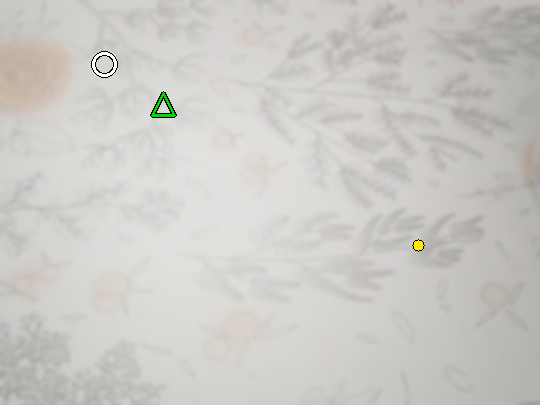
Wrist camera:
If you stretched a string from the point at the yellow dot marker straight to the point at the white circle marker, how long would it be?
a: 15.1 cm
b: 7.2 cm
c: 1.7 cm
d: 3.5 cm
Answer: a: 15.1 cm
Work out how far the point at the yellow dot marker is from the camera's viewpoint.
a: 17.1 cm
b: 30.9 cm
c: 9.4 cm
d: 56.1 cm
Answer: b: 30.9 cm
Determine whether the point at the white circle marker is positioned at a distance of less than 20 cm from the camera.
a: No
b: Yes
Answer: a: No
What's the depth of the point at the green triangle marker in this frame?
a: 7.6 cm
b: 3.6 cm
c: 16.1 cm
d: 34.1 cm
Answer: d: 34.1 cm
